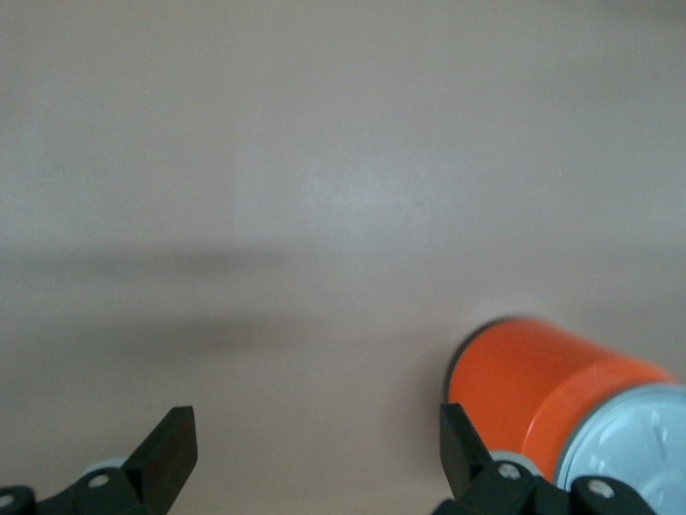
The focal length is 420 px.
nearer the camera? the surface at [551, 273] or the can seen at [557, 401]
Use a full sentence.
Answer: Of the surface at [551, 273] and the can seen at [557, 401], the camera is closer to the can seen at [557, 401].
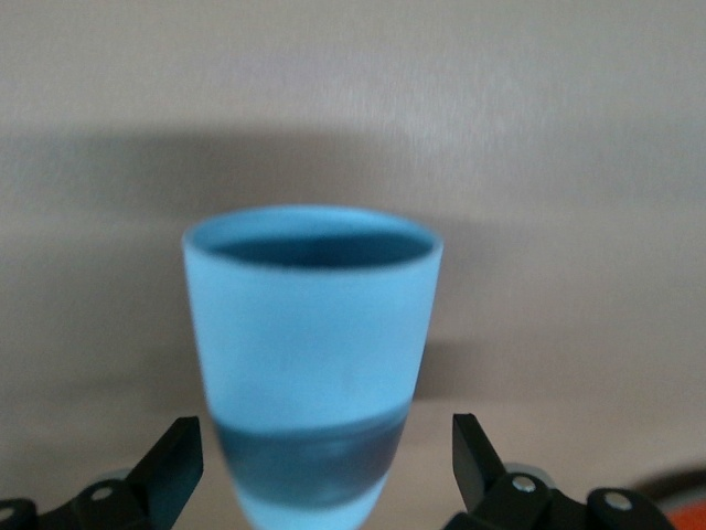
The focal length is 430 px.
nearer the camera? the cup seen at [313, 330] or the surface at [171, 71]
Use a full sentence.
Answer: Of the cup seen at [313, 330] and the surface at [171, 71], the camera is closer to the cup seen at [313, 330].
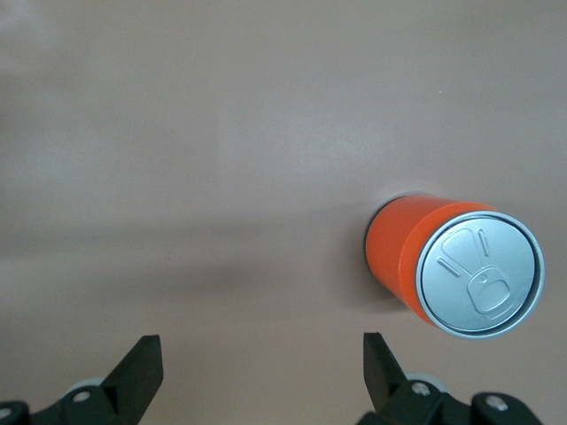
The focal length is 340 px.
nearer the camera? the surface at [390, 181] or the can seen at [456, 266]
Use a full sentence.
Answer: Of the surface at [390, 181] and the can seen at [456, 266], the camera is closer to the can seen at [456, 266].
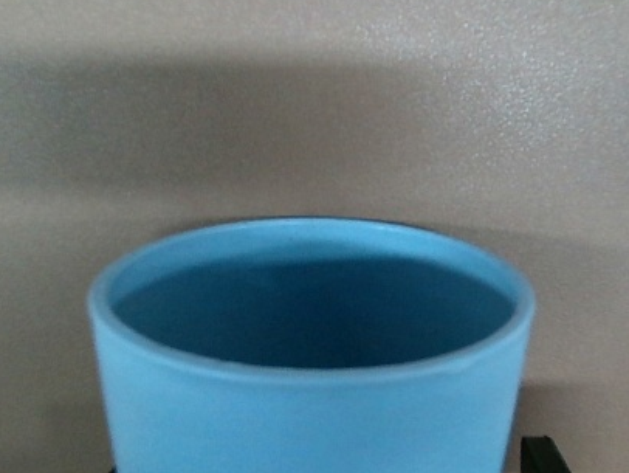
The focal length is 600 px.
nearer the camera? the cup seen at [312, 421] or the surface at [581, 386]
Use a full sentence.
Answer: Of the cup seen at [312, 421] and the surface at [581, 386], the camera is closer to the cup seen at [312, 421].
